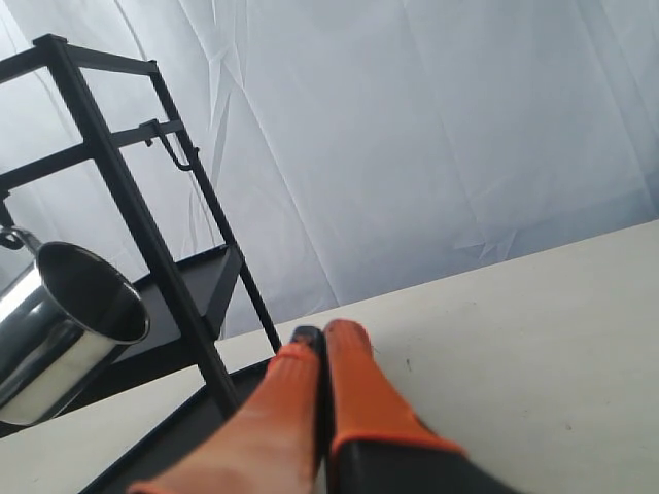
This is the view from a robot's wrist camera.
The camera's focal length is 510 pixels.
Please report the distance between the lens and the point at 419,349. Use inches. Roughly 22.6 inches from the viewpoint.
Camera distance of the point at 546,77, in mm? 642 millimetres from the camera.
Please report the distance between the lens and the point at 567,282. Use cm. Maybe 58.4 centimetres.
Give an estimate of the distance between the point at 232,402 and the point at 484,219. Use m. approx 0.480 metres
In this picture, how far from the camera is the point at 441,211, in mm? Around 740 millimetres.
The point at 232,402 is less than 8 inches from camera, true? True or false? false
